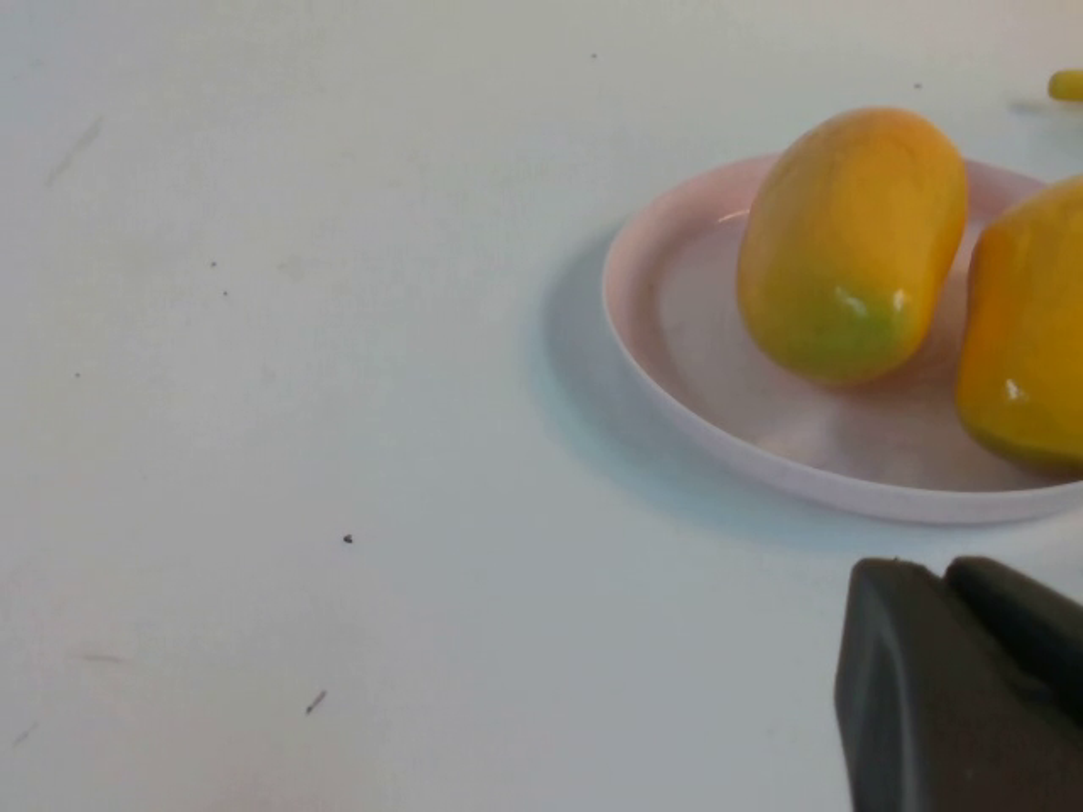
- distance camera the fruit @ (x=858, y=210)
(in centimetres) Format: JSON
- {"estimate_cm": 28.9}
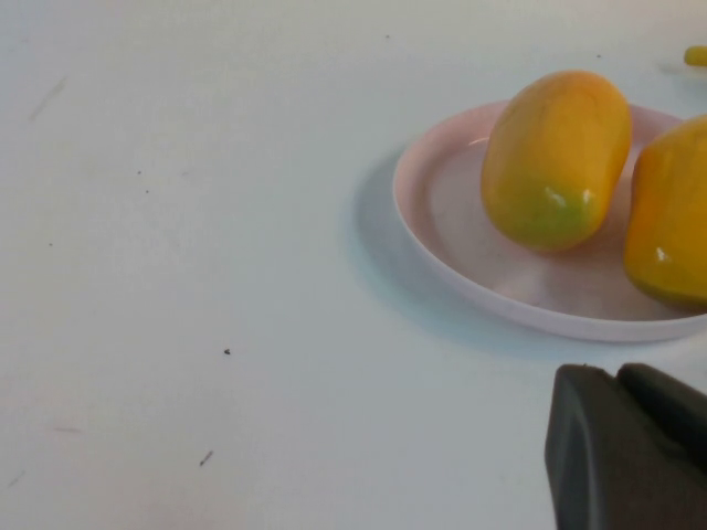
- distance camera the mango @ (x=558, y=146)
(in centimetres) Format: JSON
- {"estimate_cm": 28.6}
